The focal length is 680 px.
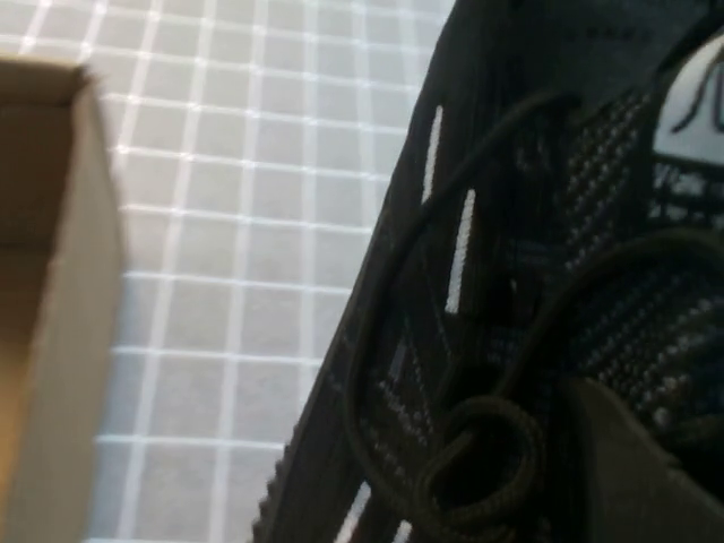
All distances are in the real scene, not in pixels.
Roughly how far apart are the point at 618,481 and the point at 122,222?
0.328 meters

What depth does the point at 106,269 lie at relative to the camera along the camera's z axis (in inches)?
12.73

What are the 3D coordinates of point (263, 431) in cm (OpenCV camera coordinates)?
(-4.7, 7.2, 34.0)

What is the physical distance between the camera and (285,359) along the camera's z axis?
365mm

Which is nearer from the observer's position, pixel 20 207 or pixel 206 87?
pixel 20 207

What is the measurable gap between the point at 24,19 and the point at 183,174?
0.186 m

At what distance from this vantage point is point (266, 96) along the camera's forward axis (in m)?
0.481

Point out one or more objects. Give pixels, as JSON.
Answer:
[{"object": "shoe", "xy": [509, 284]}]

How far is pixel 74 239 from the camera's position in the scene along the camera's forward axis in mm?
259

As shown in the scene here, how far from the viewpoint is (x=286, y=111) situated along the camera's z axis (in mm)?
475

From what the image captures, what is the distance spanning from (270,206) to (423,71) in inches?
7.16

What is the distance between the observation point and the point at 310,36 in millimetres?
527

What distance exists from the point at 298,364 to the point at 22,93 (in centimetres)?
18.0

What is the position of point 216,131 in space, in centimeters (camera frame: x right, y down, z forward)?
(-9.3, -10.2, 45.4)

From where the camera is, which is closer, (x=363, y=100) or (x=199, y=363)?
(x=199, y=363)

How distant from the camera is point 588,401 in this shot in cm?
9.8

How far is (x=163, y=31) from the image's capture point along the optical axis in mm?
505

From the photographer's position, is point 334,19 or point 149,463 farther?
point 334,19
